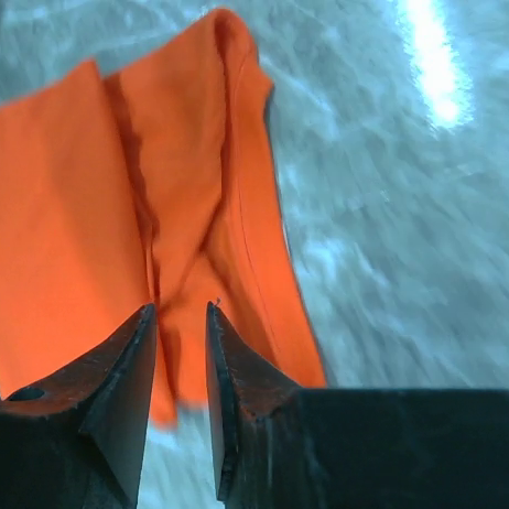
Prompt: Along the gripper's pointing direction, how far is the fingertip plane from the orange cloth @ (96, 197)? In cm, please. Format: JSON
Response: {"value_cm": 10.8}

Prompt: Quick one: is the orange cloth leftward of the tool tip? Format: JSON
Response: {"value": true}

